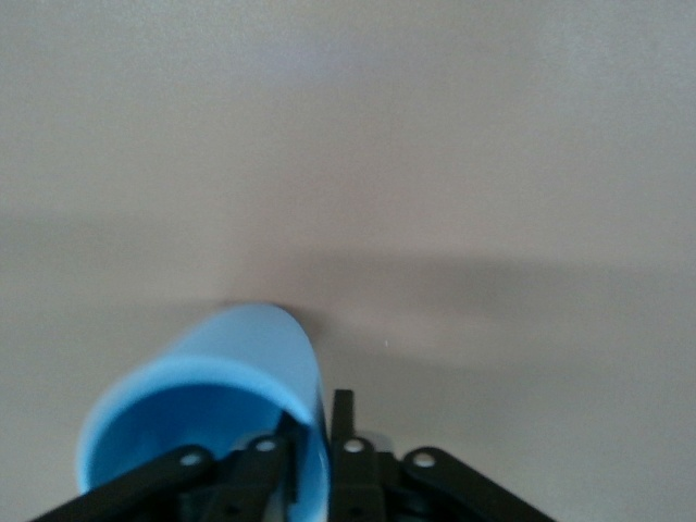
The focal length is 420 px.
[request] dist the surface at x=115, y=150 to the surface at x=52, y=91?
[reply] 0.037 m
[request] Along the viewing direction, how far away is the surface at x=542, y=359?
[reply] 0.242 m
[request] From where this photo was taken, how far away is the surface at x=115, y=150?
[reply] 0.205 m
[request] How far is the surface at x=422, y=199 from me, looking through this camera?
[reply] 0.214 m
